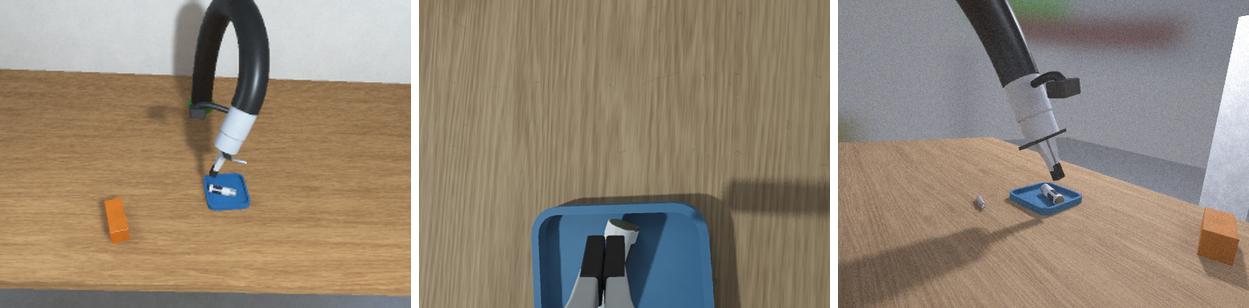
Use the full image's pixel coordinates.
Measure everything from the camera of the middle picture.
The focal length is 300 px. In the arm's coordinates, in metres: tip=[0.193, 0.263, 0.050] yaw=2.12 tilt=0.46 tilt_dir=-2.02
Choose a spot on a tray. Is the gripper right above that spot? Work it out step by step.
Tray: pixel (652, 260)
Spot straight below the gripper: (624, 234)
Error right in the picture ≈ 0.014 m
Error up in the picture ≈ -0.021 m
Picture right, in the arm's axes = (cos(yaw), sin(yaw)) = (cos(2.12), sin(2.12)) = (-0.522, 0.853)
Picture up, in the arm's axes = (-sin(yaw), cos(yaw)) = (-0.853, -0.522)
Move = error right × picture right + error up × picture up = 0.014 × (-0.522, 0.853) + (-0.021) × (-0.853, -0.522) = (0.011, 0.023) m
New position = tip + move = (0.193, 0.263) + (0.011, 0.023) = (0.204, 0.286) m
Distance to move = √(0.011² + 0.023²) = 0.025 m
Lined up (within 0.02 m)? 0.025 ≥ 0.02, so no
